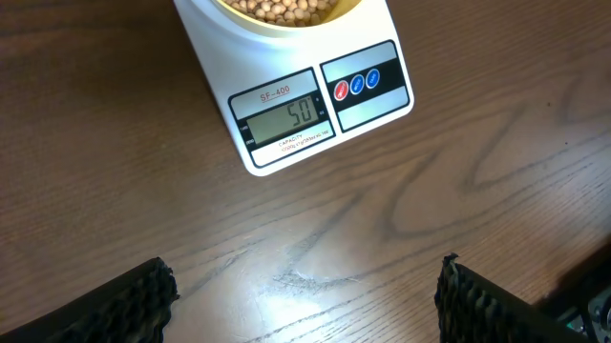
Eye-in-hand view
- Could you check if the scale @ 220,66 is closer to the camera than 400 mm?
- Yes
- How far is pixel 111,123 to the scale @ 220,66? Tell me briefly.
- Around 86 mm.
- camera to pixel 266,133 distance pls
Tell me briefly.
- Looks like 225 mm.
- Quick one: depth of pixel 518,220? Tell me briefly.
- Somewhere near 315 mm.
